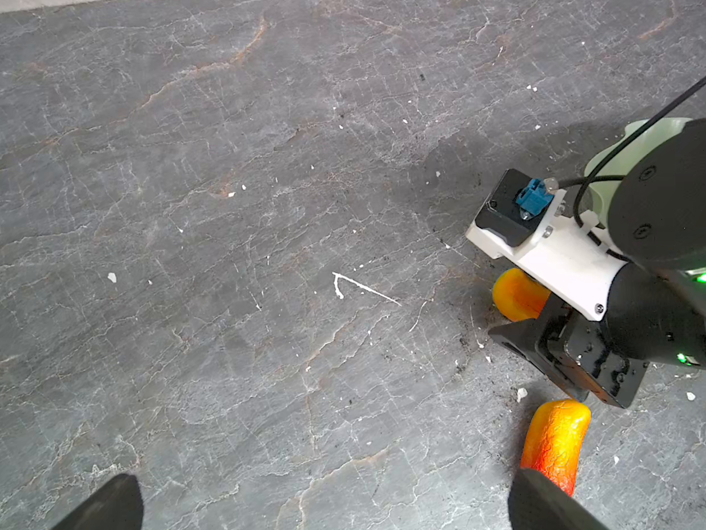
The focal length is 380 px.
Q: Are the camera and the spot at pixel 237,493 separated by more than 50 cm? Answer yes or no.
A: no
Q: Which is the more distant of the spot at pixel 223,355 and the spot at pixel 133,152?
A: the spot at pixel 133,152
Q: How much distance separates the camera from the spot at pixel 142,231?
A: 35.4 cm
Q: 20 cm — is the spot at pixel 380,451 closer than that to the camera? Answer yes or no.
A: no
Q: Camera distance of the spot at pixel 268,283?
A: 35.3 cm
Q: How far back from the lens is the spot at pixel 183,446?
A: 29.7 cm
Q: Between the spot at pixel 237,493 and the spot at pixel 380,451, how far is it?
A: 11.9 cm
